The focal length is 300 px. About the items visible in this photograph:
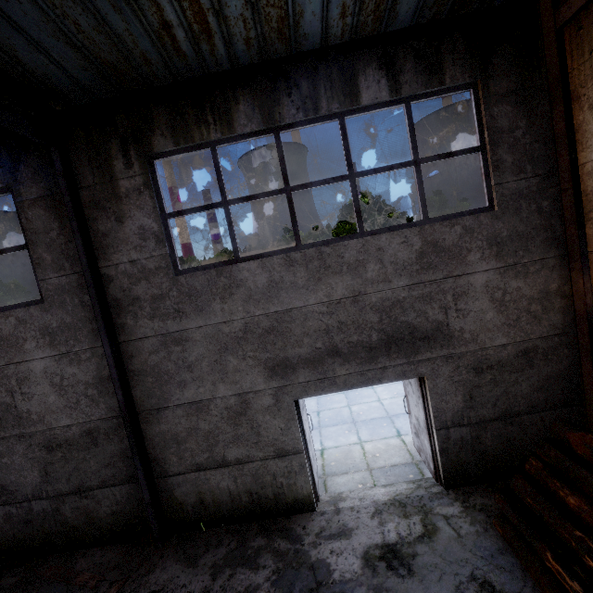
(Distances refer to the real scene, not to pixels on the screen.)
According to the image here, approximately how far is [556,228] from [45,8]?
773cm

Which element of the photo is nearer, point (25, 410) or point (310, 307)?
point (310, 307)

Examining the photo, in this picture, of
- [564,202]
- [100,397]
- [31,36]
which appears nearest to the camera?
[31,36]

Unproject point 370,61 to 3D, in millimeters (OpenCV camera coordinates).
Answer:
(1183, -3772, 4762)

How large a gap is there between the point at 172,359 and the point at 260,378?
1622 millimetres

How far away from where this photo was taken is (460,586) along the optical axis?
3.90m

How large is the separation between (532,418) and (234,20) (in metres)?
7.87

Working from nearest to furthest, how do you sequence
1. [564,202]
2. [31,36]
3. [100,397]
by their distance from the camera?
[31,36] < [564,202] < [100,397]

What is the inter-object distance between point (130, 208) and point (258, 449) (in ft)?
15.9

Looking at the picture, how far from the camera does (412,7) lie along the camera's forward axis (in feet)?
14.4

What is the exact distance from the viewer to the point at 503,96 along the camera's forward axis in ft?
15.6

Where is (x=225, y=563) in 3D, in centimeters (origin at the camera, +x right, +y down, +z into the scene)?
(-117, 441, 489)

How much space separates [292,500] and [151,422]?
3.01m

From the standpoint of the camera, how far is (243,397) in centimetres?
538

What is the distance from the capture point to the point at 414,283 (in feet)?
16.7

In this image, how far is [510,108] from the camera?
4777mm

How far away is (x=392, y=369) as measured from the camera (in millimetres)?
5250

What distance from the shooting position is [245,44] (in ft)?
14.6

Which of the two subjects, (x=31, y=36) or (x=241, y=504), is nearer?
(x=31, y=36)

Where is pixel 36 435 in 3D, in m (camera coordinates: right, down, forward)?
(-4.88, 2.62, 5.56)

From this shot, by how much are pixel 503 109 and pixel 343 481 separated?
7.49 meters

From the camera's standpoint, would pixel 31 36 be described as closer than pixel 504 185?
Yes

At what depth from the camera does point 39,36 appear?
12.3ft
